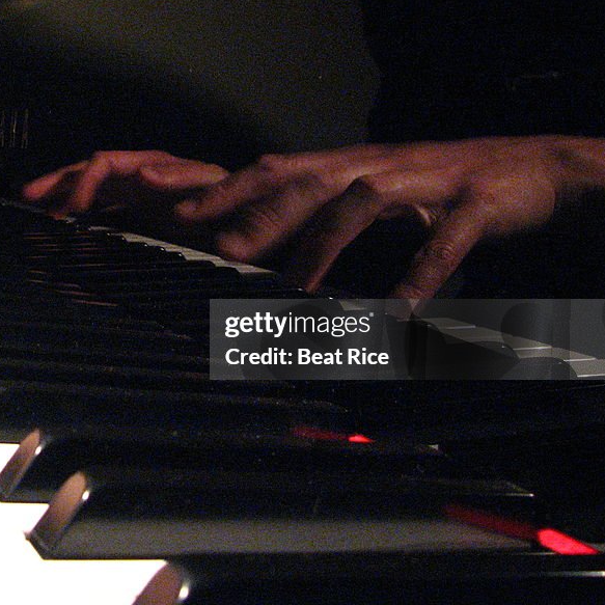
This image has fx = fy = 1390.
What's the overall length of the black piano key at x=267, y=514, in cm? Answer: 9.0 cm.
